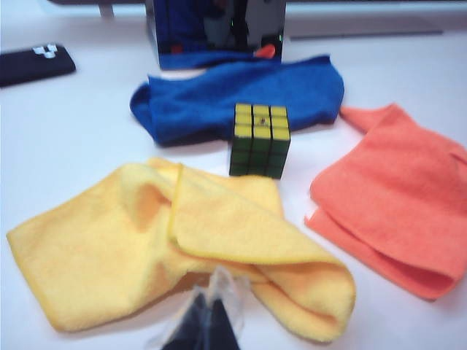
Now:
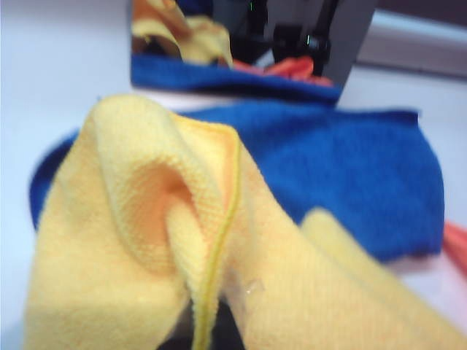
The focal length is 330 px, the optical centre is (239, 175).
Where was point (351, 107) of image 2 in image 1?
[289, 60]
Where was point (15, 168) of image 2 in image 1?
[119, 110]
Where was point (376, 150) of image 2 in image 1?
[304, 80]
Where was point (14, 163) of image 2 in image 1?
[117, 108]
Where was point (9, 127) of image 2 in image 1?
[109, 95]
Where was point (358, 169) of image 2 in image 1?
[293, 90]
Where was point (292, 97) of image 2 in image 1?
[253, 62]
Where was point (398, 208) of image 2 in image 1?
[313, 101]
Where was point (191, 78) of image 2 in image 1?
[193, 61]
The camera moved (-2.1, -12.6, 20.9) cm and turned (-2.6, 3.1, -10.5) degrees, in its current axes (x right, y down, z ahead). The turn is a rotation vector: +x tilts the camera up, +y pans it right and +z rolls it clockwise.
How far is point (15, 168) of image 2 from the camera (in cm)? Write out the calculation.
Same point in image 1: (119, 110)
Lens distortion: small
With the camera's turn undone = (119, 110) rotated by (2.6, -3.1, 10.5) degrees = (113, 70)
Disparity in x = 113 - 15 = 98 px
Pixels from centre = 113 - 239 = -126 px
Depth = (focal length * move right - pixels from centre * move ahead) / disparity = (330 * (-2.1) - (-126) * 20.9) / 98 = (-693 - (-2633.4)) / 98 = 1940.4 / 98 = 19.8 cm
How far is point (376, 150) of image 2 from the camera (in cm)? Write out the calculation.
Same point in image 1: (304, 80)
Lens distortion: small
With the camera's turn undone = (304, 80) rotated by (2.6, -3.1, 10.5) degrees = (304, 77)
Disparity in y = 77 - 150 = -73 px
Pixels from centre = 77 - 175 = -98 px
Depth = (focal length * move down - pixels from centre * move ahead) / disparity = (330 * (-12.6) - (-98) * 20.9) / (-73) = (-4158 - (-2048.2)) / (-73) = -2109.8 / (-73) = 28.9 cm
